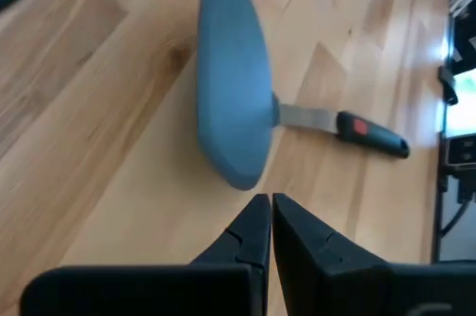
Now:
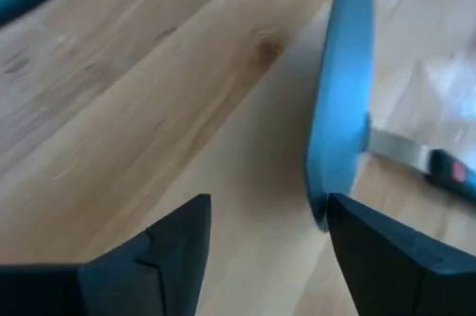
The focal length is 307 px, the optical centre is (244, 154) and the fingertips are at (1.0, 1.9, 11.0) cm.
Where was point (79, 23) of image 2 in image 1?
[8, 63]
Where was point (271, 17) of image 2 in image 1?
[176, 28]
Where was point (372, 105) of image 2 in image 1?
[277, 86]
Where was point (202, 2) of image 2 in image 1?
[112, 27]
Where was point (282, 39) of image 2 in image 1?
[189, 44]
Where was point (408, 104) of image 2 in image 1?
[315, 78]
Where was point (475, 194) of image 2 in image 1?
[380, 142]
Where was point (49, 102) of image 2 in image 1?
out of view
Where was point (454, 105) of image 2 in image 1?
[359, 72]
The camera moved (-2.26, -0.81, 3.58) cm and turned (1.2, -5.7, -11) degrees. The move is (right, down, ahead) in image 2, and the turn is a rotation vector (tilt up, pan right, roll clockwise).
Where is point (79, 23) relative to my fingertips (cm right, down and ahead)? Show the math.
Same point in image 1: (8, 63)
Lens distortion: small, but the shift is too small to rely on once the turn is undone
Depth by eye ≈ 11.2 cm
Right of the camera = (x - centre x) · depth / focal length = (79 - 244) · 11.2 / 307 = -6.0 cm
Down from the camera = (y - centre y) · depth / focal length = (23 - 154) · 11.2 / 307 = -4.8 cm
From the fingertips = (right, down, depth) - fingertips = (-6.0, -4.8, 11.2) - (1.0, 1.9, 11.0) = (-7.0, -6.7, 0.2) cm
Would the fingertips close on that exact spot? no
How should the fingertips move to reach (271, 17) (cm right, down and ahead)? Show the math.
Same point in image 1: (176, 28)
Lens distortion: small
Without the rotation = (176, 28) rotated by (-1.2, 5.7, 11) degrees = (232, 29)
Parallax in x = 232 - 271 = -39 px
Pixels from centre = 232 - 244 = -12 px
Depth = (focal length · move right - pixels from centre · move ahead) / parallax = (307 · (-2.26) - (-12) · 3.58) / (-39) = (-693.82 - (-42.96)) / (-39) = -650.86 / (-39) = 16.7 cm
Right of the camera = (x - centre x) · depth / focal length = (271 - 244) · 16.7 / 307 = 1.5 cm
Down from the camera = (y - centre y) · depth / focal length = (17 - 154) · 16.7 / 307 = -7.5 cm
From the fingertips = (right, down, depth) - fingertips = (1.5, -7.5, 16.7) - (1.0, 1.9, 11.0) = (0.5, -9.4, 5.7) cm
Would the fingertips close on that exact spot? no
